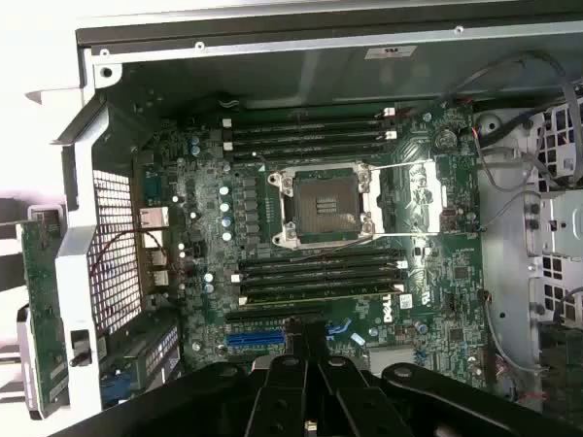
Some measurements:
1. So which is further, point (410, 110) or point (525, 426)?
point (410, 110)
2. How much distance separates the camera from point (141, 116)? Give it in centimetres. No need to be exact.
about 27 centimetres
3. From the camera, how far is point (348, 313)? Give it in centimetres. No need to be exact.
about 36 centimetres
